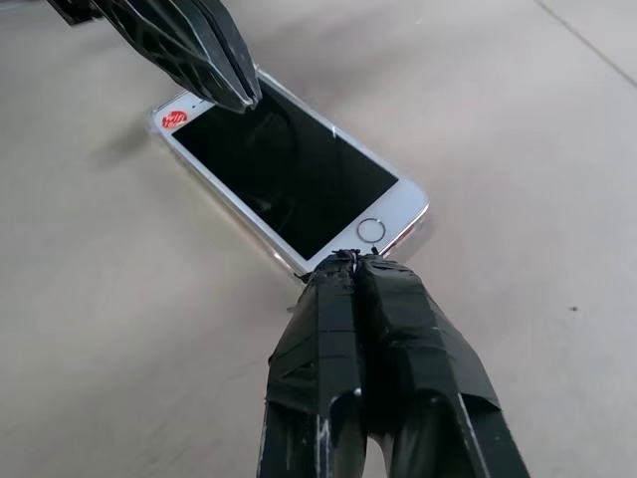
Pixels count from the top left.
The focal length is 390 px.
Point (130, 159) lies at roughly one hundred seventy millimetres from the camera.
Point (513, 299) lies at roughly one hundred thirty-nine millimetres from the camera.
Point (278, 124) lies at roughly one hundred sixty-five millimetres from the camera.
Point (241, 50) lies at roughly one hundred twenty-nine millimetres from the camera.
